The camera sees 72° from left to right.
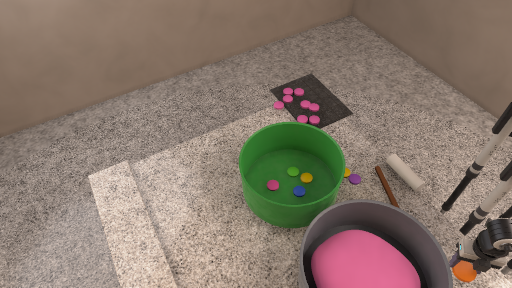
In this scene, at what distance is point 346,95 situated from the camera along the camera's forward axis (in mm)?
3383

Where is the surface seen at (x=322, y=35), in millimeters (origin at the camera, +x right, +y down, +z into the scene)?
(756, -1234, 4037)

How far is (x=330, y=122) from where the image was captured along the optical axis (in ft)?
7.098

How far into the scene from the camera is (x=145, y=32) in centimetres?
316.7

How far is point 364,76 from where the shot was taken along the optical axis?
3.554m

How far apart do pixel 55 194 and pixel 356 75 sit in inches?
114.21

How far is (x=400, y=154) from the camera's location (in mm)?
2909

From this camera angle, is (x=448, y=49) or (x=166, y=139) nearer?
(x=166, y=139)

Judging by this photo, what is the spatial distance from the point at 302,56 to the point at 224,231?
2.558 m

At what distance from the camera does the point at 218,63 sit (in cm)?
376.1

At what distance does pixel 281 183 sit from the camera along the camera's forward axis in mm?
1896

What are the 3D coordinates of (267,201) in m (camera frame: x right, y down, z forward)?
(0.052, 0.258, 1.594)

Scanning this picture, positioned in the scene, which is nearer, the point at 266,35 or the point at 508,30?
the point at 508,30

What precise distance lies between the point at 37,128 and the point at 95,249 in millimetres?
1453

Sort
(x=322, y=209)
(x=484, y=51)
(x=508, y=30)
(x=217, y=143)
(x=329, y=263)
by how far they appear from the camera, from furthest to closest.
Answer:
(x=484, y=51), (x=508, y=30), (x=217, y=143), (x=322, y=209), (x=329, y=263)

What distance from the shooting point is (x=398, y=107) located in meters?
3.258

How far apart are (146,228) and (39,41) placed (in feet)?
6.515

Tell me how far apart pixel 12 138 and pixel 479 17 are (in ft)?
13.545

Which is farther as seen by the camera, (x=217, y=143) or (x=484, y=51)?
(x=484, y=51)

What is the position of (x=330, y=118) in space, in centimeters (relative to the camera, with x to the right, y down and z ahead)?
(45.9, -15.7, 218.7)

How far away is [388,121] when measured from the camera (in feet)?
10.333

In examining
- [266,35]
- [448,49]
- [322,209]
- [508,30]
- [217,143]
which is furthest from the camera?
[266,35]

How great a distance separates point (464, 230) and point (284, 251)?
35.58 inches
